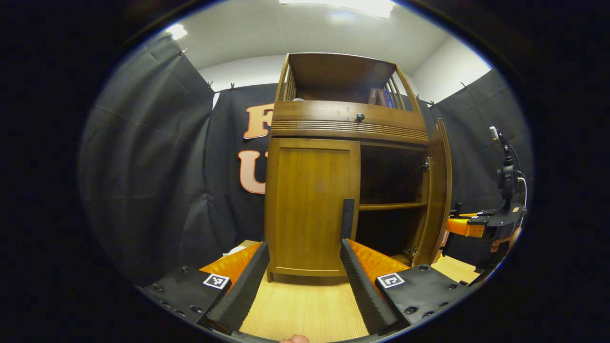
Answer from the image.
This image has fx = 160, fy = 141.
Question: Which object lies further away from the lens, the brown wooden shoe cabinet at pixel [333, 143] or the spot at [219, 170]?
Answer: spot at [219, 170]

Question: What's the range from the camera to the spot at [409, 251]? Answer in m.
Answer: 0.436

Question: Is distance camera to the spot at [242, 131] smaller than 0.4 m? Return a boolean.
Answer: False

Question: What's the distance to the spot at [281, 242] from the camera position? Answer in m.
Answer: 0.436

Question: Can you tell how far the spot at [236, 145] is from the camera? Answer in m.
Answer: 0.989

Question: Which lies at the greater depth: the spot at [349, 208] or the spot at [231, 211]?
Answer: spot at [231, 211]

